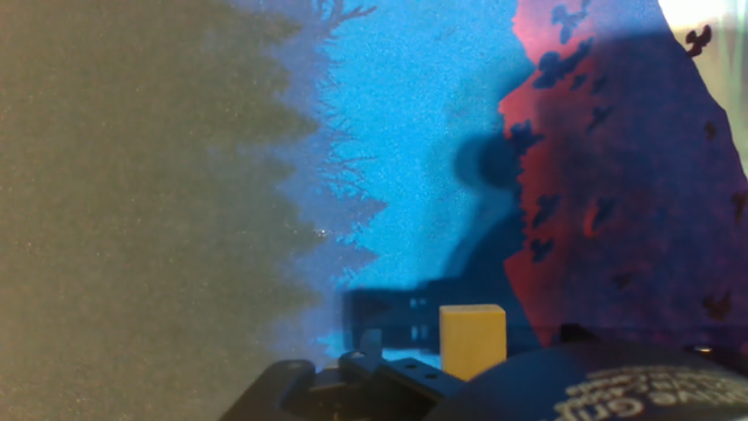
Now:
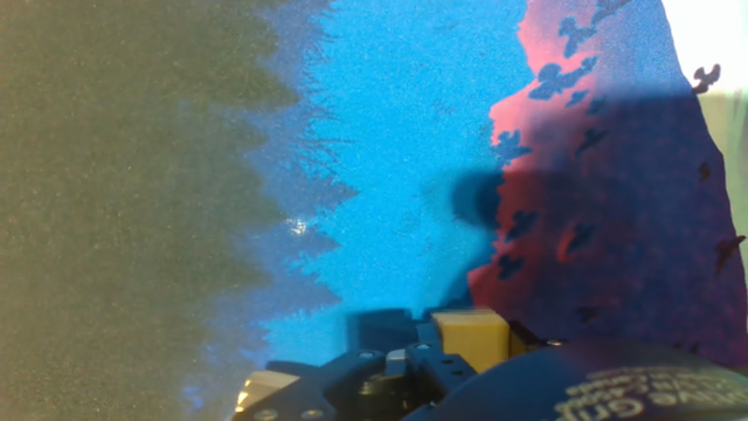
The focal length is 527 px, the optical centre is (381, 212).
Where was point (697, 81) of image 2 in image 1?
[690, 45]
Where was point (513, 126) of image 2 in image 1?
[523, 117]
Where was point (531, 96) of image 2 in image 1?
[535, 86]
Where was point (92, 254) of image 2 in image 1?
[154, 302]
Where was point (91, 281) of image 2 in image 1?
[157, 327]
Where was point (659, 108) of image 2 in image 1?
[659, 76]
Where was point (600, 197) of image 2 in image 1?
[615, 170]
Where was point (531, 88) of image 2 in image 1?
[533, 78]
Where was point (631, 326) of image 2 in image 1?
[664, 286]
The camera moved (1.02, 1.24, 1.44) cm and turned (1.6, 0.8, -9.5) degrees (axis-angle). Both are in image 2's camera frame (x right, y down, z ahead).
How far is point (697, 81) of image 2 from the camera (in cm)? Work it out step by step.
In image 1: (690, 45)
Lens distortion: small
With the camera's turn undone = (690, 45) rotated by (-1.6, -0.8, 9.5) degrees = (700, 114)
Shift in y = 114 - 81 = 33 px
Pixels from centre = 114 - 212 = -98 px
Depth = (focal length * move down - pixels from centre * move ahead) / shift = (527 * 1.24 - (-98) * 1.44) / 33 = (653.48 - (-141.12)) / 33 = 794.6 / 33 = 24.1 cm
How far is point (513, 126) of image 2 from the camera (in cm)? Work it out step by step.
In image 1: (523, 117)
Lens distortion: small
With the camera's turn undone = (523, 117) rotated by (-1.6, -0.8, 9.5) degrees = (527, 156)
Shift in y = 156 - 126 = 30 px
Pixels from centre = 156 - 212 = -56 px
Depth = (focal length * move down - pixels from centre * move ahead) / shift = (527 * 1.24 - (-56) * 1.44) / 30 = (653.48 - (-80.64)) / 30 = 734.12 / 30 = 24.5 cm
